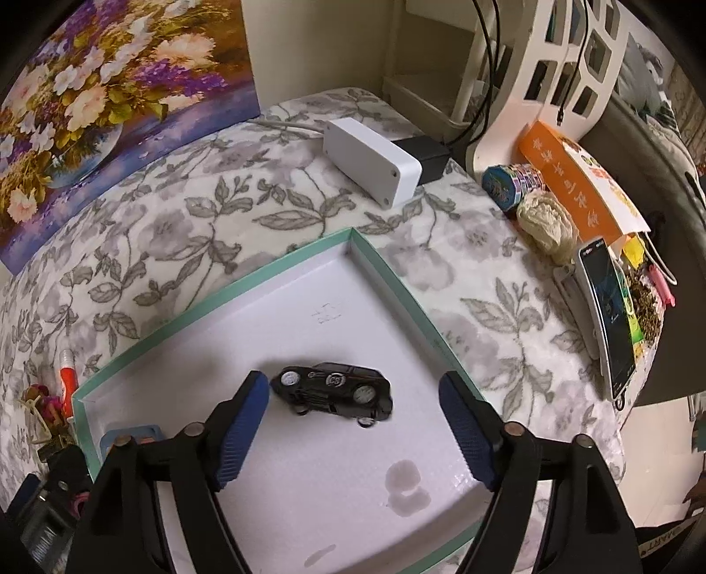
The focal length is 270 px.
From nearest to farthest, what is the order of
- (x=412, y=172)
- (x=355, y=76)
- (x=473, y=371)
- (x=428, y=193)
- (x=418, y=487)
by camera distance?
(x=418, y=487), (x=473, y=371), (x=412, y=172), (x=428, y=193), (x=355, y=76)

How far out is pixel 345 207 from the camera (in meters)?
0.243

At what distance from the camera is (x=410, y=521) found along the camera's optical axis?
0.458ft

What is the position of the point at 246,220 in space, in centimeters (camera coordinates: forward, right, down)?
(23.3, -9.9, -7.8)

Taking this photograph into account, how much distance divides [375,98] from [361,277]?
0.344 metres

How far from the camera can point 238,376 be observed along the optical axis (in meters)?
0.176

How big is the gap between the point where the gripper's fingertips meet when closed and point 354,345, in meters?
0.061

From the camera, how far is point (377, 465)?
0.157m

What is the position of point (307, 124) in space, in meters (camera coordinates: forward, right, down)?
(0.303, -0.059, -0.239)

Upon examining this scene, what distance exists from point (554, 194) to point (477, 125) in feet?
0.427

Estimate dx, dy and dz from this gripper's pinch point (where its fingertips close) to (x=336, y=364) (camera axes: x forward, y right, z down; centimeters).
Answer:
(4.3, -1.1, 0.3)

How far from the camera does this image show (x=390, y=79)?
381 millimetres

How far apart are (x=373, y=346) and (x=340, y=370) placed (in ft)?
0.124

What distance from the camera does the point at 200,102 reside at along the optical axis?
0.249 metres

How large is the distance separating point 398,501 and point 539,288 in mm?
227

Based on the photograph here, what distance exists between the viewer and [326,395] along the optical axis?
0.147m

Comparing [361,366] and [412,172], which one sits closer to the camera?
[361,366]

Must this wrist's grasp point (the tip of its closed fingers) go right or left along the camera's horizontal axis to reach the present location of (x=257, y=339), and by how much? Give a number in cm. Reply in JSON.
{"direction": "left", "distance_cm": 7.0}

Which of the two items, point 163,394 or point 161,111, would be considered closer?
point 163,394

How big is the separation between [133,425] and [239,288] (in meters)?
0.152

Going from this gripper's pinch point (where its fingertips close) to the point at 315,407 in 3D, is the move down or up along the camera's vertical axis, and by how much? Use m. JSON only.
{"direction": "down", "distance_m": 0.028}

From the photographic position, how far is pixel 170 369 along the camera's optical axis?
173 mm

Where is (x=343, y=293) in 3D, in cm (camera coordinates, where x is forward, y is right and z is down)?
(20.6, -0.7, -0.7)

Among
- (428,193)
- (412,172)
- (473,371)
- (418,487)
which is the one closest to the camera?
(418,487)

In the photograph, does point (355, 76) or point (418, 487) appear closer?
point (418, 487)

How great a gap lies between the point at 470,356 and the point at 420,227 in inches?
4.86

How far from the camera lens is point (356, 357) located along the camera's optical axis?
18.7cm
